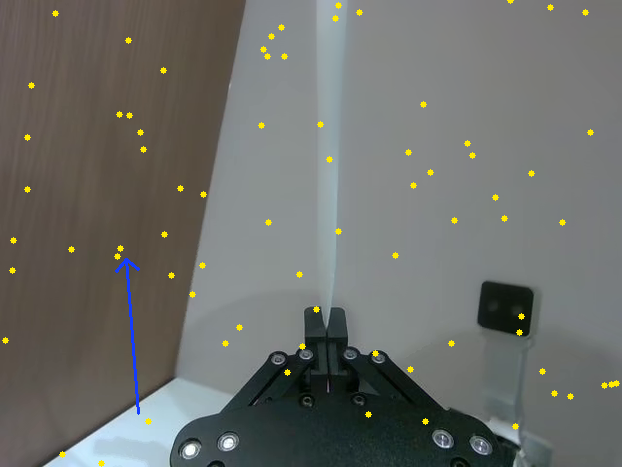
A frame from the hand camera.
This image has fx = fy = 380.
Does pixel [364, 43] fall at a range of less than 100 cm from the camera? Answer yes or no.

yes

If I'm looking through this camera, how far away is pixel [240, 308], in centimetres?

73.2 cm

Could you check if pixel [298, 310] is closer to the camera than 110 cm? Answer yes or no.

yes

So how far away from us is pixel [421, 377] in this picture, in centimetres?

63.0 cm

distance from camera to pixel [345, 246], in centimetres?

64.9 cm

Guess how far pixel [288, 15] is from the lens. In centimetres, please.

65.8 cm

